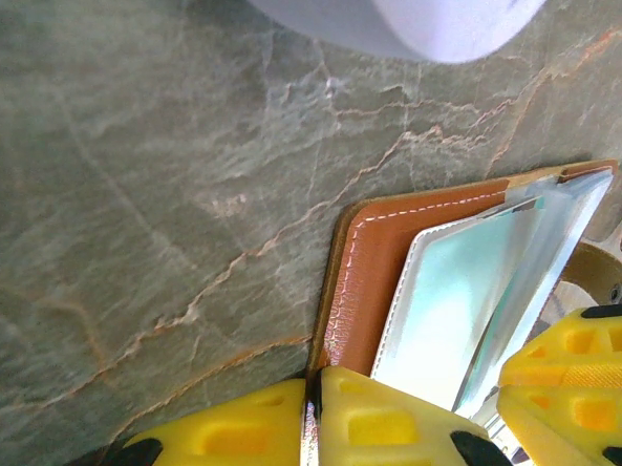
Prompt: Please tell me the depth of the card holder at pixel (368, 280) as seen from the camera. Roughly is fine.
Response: 8 cm

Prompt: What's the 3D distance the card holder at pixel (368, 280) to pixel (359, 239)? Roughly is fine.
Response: 1 cm

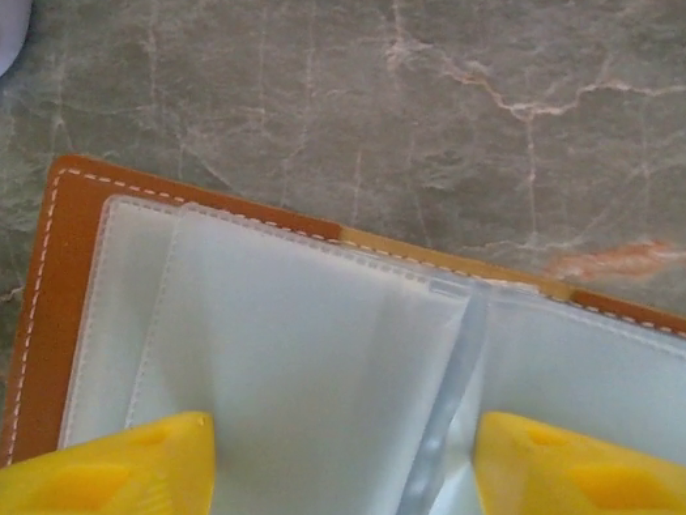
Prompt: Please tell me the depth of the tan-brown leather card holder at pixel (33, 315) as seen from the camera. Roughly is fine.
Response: 11 cm

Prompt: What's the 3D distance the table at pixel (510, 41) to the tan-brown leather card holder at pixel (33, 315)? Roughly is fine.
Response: 11 cm

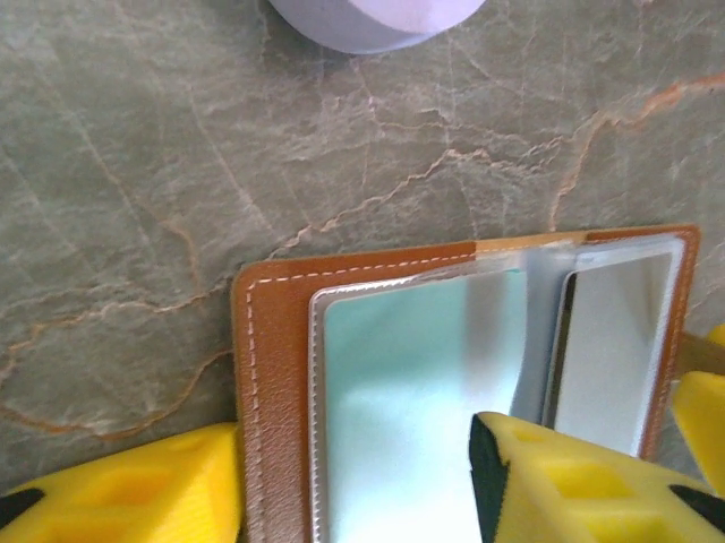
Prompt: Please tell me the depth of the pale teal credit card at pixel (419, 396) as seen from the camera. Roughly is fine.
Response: 11 cm

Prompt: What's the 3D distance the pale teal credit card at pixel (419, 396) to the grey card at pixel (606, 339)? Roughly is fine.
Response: 8 cm

